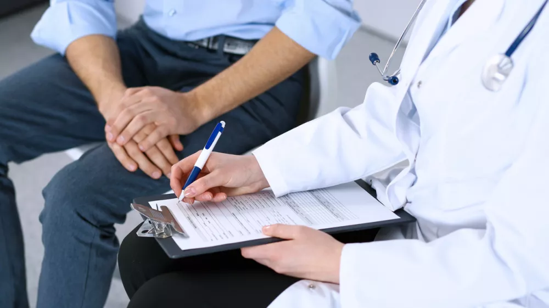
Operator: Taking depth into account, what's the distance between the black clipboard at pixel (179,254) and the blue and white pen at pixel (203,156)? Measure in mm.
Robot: 184
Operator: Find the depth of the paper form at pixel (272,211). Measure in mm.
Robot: 1072
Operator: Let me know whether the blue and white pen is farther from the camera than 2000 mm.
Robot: No.
